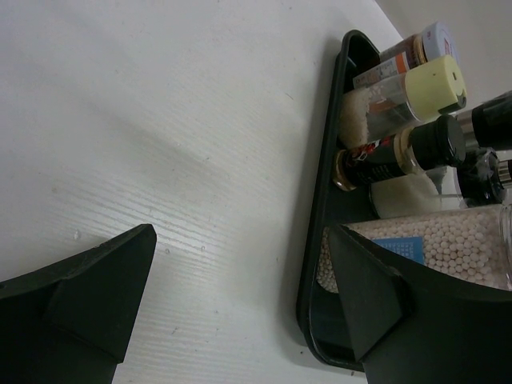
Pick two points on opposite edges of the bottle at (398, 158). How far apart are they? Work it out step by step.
Real size ≈ 3.5 cm
Edges: (393, 135), (402, 175)
Size in the image = √((402 − 393)² + (175 − 135)²) = 41 px
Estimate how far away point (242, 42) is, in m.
0.258
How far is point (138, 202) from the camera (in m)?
0.180
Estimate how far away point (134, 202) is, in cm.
17.8
